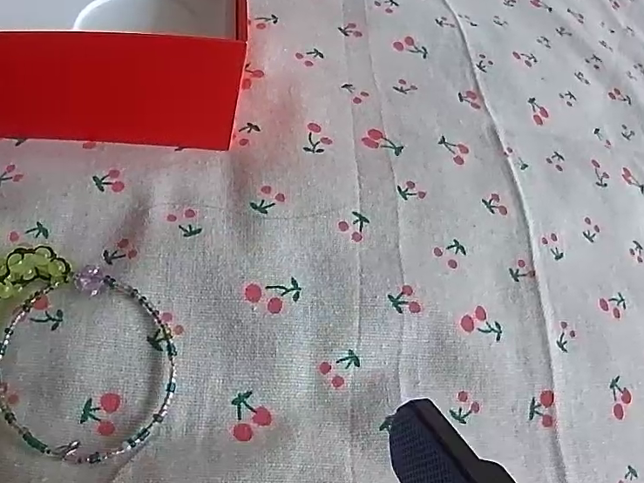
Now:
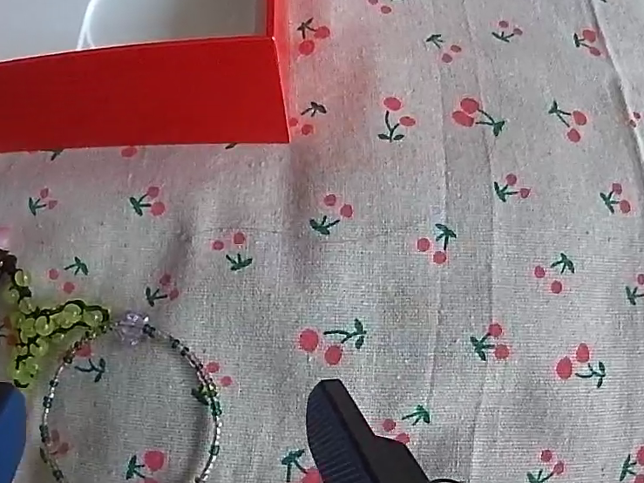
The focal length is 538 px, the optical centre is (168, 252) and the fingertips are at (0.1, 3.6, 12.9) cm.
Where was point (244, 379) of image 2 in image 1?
[195, 327]
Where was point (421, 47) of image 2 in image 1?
[337, 91]
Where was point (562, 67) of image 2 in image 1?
[450, 114]
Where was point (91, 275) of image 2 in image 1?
[51, 238]
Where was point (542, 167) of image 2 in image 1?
[435, 179]
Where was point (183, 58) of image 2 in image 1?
[169, 50]
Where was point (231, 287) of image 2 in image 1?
[184, 249]
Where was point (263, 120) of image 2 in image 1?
[212, 128]
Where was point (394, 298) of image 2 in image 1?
[322, 264]
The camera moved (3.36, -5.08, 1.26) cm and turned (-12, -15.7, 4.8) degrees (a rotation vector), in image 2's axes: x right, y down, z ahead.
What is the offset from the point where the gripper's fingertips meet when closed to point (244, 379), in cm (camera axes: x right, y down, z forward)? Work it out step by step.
In image 1: (195, 327)
Lens distortion: small
With the camera's turn undone = (195, 327) rotated by (12, 15.7, -4.8) degrees = (350, 205)
Parallax in y = 205 - 379 = -174 px
Pixels from centre = 205 - 252 = -47 px
Depth = (focal length · move down - pixels from centre · move ahead) / parallax = (538 · (-5.08) - (-47) · 1.26) / (-174) = (-2733.04 - (-59.22)) / (-174) = -2673.82 / (-174) = 15.4 cm
Right of the camera = (x - centre x) · depth / focal length = (244 - 168) · 15.4 / 538 = 2.2 cm
Down from the camera = (y - centre y) · depth / focal length = (379 - 252) · 15.4 / 538 = 3.6 cm
From the fingertips = (right, down, depth) - fingertips = (2.2, 3.6, 15.4) - (0.1, 3.6, 12.9) = (2.1, 0.0, 2.5) cm
If I closed now, would that point be between the fingertips? no
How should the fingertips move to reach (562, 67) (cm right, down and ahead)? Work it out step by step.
In image 1: (450, 114)
Lens distortion: too large to triangulate
Estimated depth ≈ 14.5 cm
Right of the camera ≈ 14.0 cm
Down from the camera ≈ -6.6 cm
From the fingertips = (right, down, depth) - fingertips = (14.0, -6.6, 14.5) - (0.1, 3.6, 12.9) = (13.9, -10.2, 1.6) cm
If I closed now, would that point be between the fingertips? no
